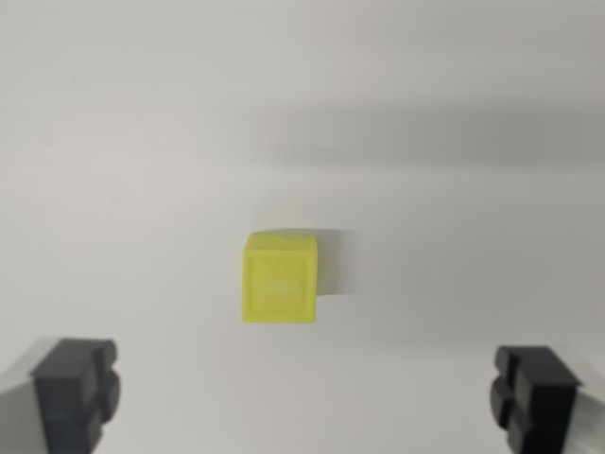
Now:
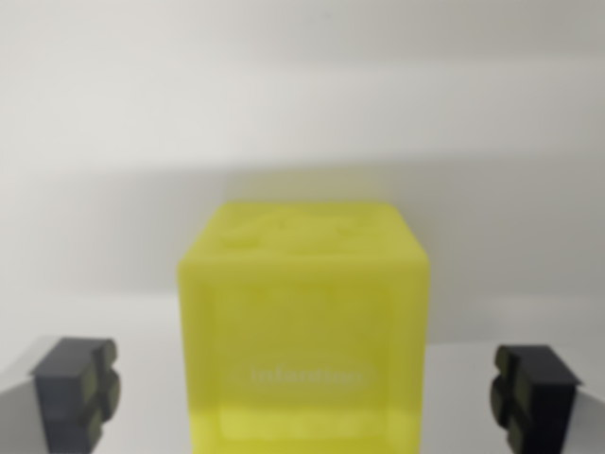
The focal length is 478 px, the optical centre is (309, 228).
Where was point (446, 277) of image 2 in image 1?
[337, 262]
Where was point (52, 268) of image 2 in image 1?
[183, 253]
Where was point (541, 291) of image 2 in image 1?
[373, 269]
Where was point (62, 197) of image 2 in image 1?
[192, 225]
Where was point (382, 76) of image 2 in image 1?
[313, 187]
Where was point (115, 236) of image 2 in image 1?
[210, 241]
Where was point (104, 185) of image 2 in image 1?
[208, 221]
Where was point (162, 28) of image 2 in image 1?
[236, 167]
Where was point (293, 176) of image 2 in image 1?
[280, 220]
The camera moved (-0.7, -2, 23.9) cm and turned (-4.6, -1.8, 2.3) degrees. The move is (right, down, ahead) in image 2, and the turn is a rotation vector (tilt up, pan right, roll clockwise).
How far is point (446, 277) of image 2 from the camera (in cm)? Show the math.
In image 1: (337, 262)
Lens distortion: small
With the camera's turn undone = (337, 262) rotated by (4.6, 1.8, -2.3) degrees = (353, 222)
Shift in x = 353 - 446 = -93 px
Pixels from centre = 353 - 309 = 44 px
Depth = (focal length * move right - pixels from centre * move ahead) / shift = (478 * (-0.7) - 44 * 23.9) / (-93) = (-334.6 - 1051.6) / (-93) = -1386.2 / (-93) = 14.9 cm
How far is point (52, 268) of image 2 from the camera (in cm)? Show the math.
In image 1: (183, 253)
Lens distortion: small
With the camera's turn undone = (183, 253) rotated by (4.6, 1.8, -2.3) degrees = (199, 219)
Shift in x = 199 - 52 = 147 px
Pixels from centre = 199 - 309 = -110 px
Depth = (focal length * move right - pixels from centre * move ahead) / shift = (478 * (-0.7) - (-110) * 23.9) / 147 = (-334.6 - (-2629)) / 147 = 2294.4 / 147 = 15.6 cm
